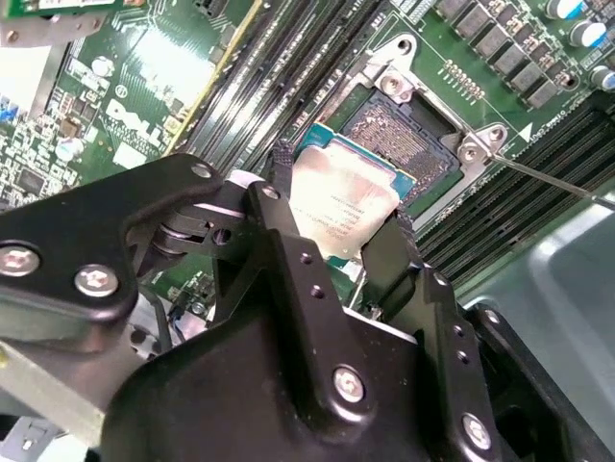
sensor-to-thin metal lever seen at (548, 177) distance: 135 mm
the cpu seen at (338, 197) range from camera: 145 mm
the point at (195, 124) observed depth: 166 mm
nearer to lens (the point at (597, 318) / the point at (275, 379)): the point at (275, 379)
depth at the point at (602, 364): 142 mm
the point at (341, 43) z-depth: 147 mm
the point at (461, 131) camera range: 160 mm
